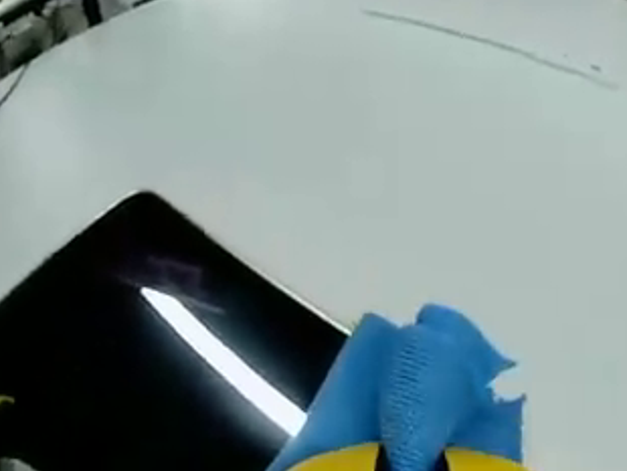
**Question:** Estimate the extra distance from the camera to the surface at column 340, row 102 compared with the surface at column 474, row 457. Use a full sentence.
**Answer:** How much farther the surface at column 340, row 102 is than the surface at column 474, row 457 from the camera: 20.1 cm.

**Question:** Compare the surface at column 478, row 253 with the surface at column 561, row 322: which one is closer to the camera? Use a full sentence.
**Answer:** Of the surface at column 478, row 253 and the surface at column 561, row 322, nearest the camera position is the surface at column 561, row 322.

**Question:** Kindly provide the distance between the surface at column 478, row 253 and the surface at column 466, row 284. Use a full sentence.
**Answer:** The direct distance between the surface at column 478, row 253 and the surface at column 466, row 284 works out to 1.9 cm.

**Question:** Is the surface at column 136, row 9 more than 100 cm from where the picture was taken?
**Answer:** no

